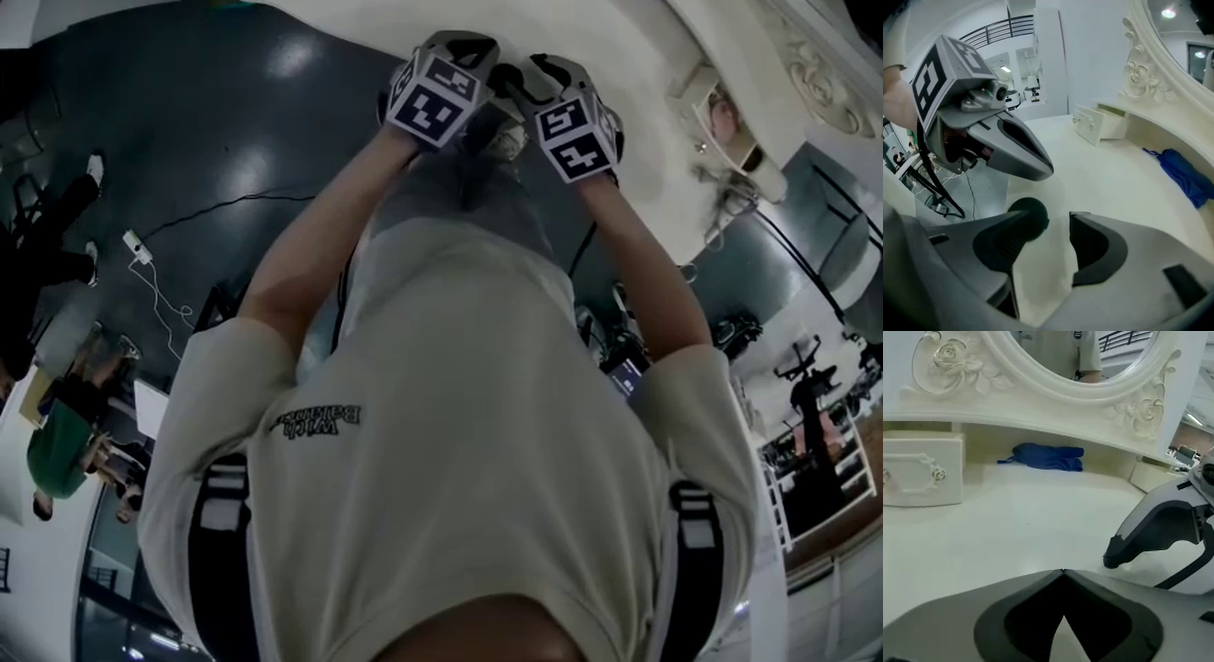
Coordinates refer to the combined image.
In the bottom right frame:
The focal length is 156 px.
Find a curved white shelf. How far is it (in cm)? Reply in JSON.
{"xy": [1013, 423], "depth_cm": 22.3}
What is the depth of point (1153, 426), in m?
0.441
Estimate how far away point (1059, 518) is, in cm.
19.8
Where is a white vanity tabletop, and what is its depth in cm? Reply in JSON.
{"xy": [940, 548], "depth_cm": 11.4}
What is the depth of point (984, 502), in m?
0.185
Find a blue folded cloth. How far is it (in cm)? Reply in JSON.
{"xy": [1041, 456], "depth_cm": 32.0}
